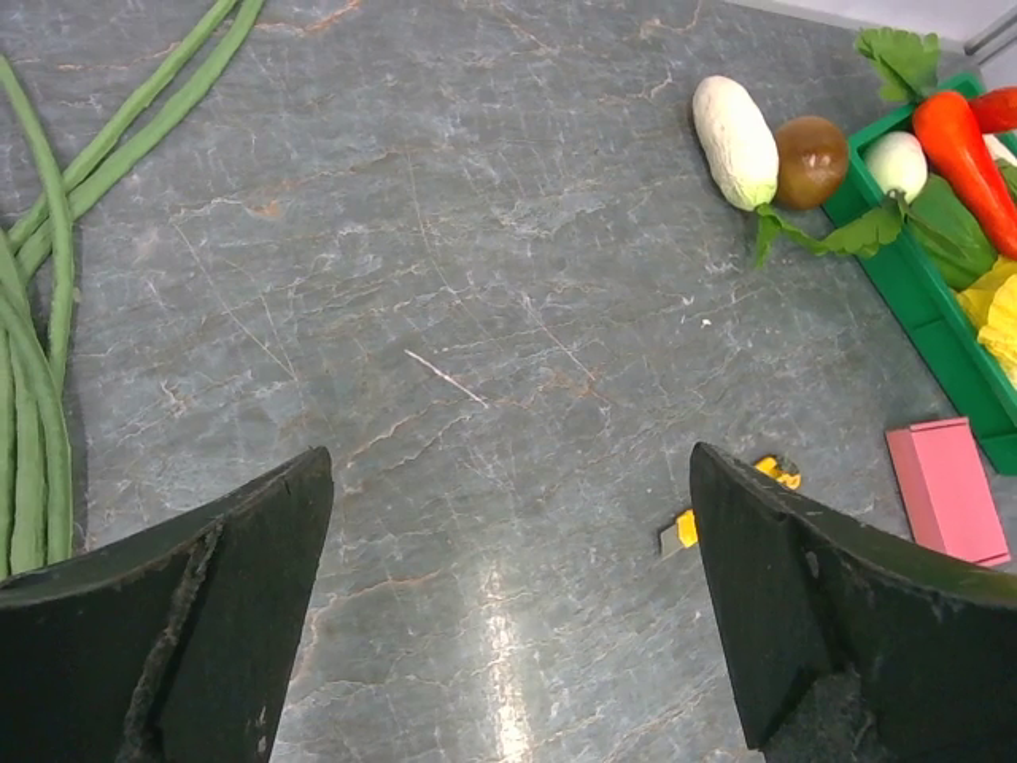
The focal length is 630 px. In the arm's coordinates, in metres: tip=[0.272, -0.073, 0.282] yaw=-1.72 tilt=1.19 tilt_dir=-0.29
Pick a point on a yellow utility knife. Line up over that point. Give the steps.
Yellow utility knife: pixel (679, 536)
Going straight down, the gripper lands at: (374, 535)
Offset right in the image ≈ 0.220 m
Offset up in the image ≈ 0.003 m
Image right, in the arm's axes = (cos(yaw), sin(yaw)) = (cos(-1.72), sin(-1.72)) = (-0.149, -0.989)
Image up, in the arm's axes = (-sin(yaw), cos(yaw)) = (0.989, -0.149)
Move = offset right * image right + offset up * image up = 0.220 * (-0.149, -0.989) + 0.003 * (0.989, -0.149) = (-0.030, -0.218) m
Target = tip + move = (0.272, -0.073) + (-0.030, -0.218) = (0.242, -0.291) m
Distance to move = sqrt((-0.030)^2 + (-0.218)^2) = 0.220 m
Lined up before moving (within 0.02 m)? 0.220 >= 0.02, so no
